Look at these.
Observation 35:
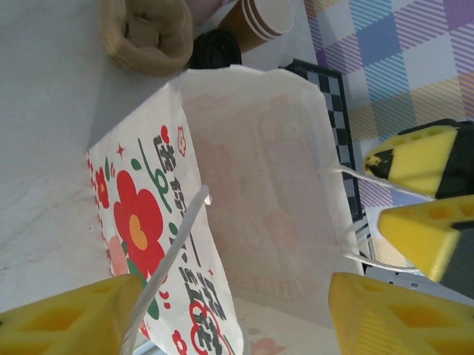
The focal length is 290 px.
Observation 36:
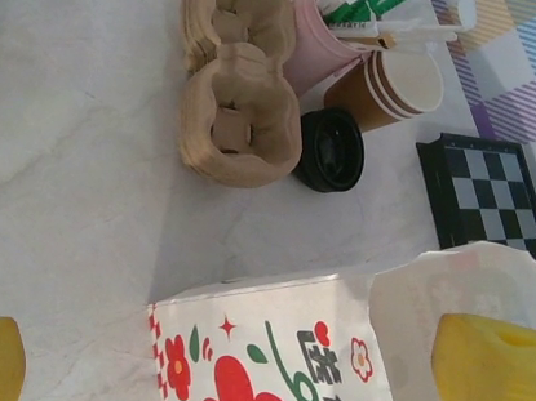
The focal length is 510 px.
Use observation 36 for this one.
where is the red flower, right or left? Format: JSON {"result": "left"}
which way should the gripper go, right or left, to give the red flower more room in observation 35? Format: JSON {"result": "right"}
